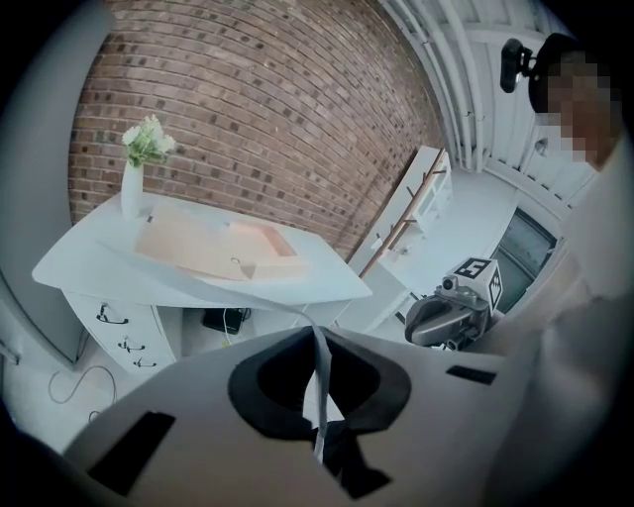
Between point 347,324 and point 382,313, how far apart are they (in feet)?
1.265

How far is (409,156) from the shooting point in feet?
3.679

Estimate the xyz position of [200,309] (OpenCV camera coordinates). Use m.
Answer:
(-0.809, 0.394, 0.878)

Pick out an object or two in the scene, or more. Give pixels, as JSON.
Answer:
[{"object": "sheet", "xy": [320, 381]}]

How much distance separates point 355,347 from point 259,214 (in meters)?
0.889

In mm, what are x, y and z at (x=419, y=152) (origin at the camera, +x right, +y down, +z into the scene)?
(961, -929, 1048)

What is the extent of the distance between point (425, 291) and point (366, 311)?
73.3 cm

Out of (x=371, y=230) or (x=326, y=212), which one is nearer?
(x=326, y=212)

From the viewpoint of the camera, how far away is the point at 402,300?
1.341 metres

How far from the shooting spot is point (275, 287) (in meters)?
0.442

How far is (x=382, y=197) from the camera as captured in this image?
128.1 cm

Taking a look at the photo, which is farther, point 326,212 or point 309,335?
point 326,212

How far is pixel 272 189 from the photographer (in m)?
0.794

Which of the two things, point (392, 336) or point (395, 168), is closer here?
point (395, 168)

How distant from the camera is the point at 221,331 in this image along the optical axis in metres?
0.846

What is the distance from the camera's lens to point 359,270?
1415 mm

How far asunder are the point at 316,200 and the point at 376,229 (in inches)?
26.87

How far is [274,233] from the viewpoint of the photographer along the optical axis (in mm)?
641
